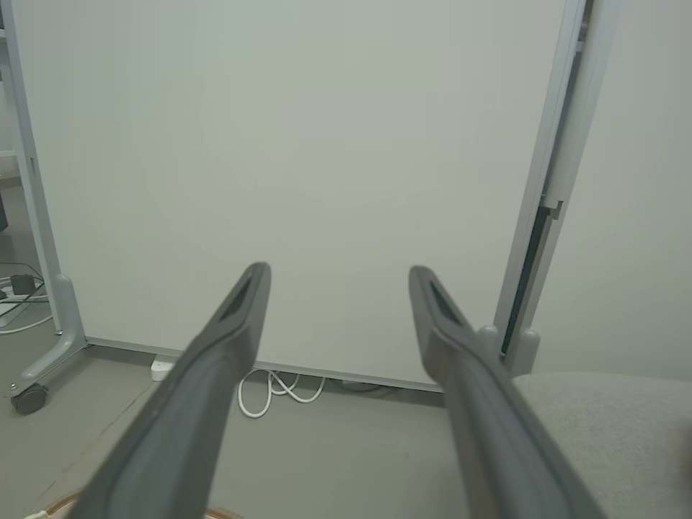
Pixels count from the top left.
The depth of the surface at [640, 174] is 56.9 cm.
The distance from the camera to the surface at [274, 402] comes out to 79.9 cm.
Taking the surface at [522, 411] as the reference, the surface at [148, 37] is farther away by 52.5 cm.
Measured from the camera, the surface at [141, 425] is 6.0 cm away.
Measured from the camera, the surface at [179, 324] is 79.9 cm away.
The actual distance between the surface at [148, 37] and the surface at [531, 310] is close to 86.2 cm.
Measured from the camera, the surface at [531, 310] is 68.4 cm away.
